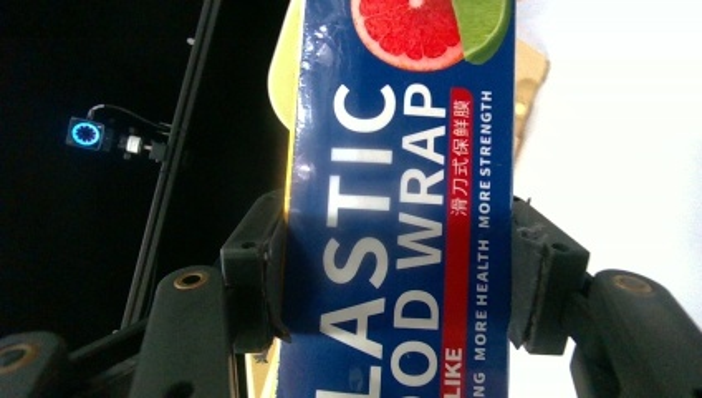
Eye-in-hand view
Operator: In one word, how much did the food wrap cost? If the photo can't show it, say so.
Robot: Unknown
Operator: camera distance: the point at [636, 128] less than the point at [542, 108]?
Robot: yes
Operator: Find the distance between the point at [442, 276] and the camera. (Unit: m)
Robot: approximately 0.080 m
Operator: Of the point at [490, 174] and the point at [600, 340], which lies nearer to the camera?
Robot: the point at [600, 340]
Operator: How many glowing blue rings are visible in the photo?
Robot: There is one glowing blue ring.
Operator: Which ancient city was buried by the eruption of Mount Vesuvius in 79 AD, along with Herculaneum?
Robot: Pompeii
Operator: Please tell me the depth of the box located at [398, 249] as seen from the camera. (Unit: m)
Robot: approximately 0.081 m
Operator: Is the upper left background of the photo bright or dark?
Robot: The upper left background is very dark.
